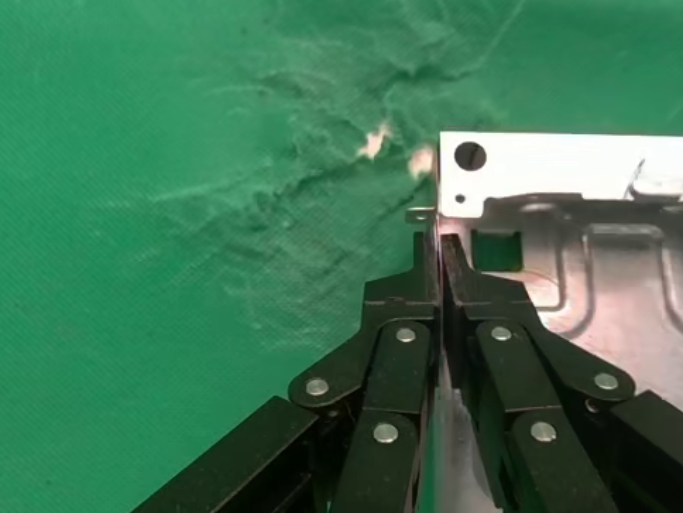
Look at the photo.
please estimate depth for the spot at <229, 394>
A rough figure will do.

Approximately 0.18 m

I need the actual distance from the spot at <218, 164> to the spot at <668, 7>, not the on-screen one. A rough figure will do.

Approximately 0.16 m

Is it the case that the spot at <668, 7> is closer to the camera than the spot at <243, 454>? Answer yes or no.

No

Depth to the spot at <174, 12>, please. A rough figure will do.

Approximately 0.19 m

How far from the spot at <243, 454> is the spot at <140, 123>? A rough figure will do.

Approximately 0.13 m

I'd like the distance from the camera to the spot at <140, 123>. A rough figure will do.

Approximately 0.19 m

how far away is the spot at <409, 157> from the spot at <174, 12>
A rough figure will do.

Approximately 0.09 m

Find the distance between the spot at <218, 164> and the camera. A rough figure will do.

Approximately 0.18 m

